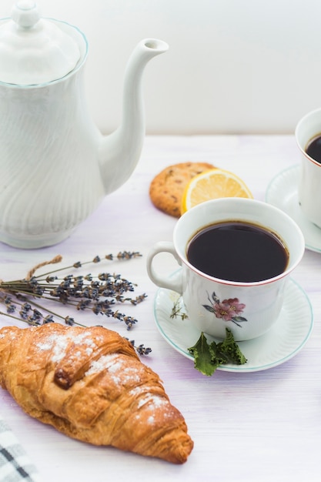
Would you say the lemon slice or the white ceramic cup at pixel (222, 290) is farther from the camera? the lemon slice
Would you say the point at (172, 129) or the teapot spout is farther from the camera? the point at (172, 129)
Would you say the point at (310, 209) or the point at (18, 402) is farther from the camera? the point at (310, 209)
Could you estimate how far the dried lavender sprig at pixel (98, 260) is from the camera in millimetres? approx. 967 mm
